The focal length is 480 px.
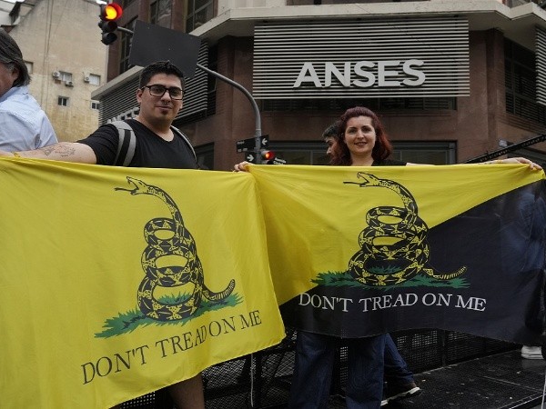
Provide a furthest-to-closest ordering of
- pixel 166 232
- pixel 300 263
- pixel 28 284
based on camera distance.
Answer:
pixel 300 263, pixel 166 232, pixel 28 284

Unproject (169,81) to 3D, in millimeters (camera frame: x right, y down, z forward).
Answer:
(-534, -636, 2476)

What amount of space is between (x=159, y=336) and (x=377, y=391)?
1.27 metres

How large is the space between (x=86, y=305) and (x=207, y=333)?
0.66 metres

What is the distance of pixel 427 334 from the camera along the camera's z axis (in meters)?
4.46

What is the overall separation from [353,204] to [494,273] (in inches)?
37.8

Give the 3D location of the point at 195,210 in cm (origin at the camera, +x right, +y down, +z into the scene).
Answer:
(-39, 3, 243)

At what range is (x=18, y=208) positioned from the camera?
1.82 metres

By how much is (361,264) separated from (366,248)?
0.32 ft

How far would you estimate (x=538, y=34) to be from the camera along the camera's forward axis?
14.6 metres

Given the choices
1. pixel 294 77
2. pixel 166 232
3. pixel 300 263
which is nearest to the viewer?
pixel 166 232

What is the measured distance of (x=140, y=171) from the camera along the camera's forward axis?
2.25m

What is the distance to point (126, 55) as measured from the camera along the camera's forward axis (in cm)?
2212

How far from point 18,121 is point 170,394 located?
5.45 ft

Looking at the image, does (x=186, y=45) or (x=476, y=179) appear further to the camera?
(x=186, y=45)

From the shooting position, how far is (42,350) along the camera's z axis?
5.77 feet

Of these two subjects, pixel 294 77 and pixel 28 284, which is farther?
pixel 294 77

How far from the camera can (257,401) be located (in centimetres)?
330

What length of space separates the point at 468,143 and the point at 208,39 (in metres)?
8.90

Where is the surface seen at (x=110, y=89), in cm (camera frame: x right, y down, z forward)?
(-708, -502, 2081)

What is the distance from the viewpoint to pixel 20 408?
5.51 feet

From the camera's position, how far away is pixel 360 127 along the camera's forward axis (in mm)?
2944

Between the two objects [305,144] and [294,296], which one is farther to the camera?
[305,144]
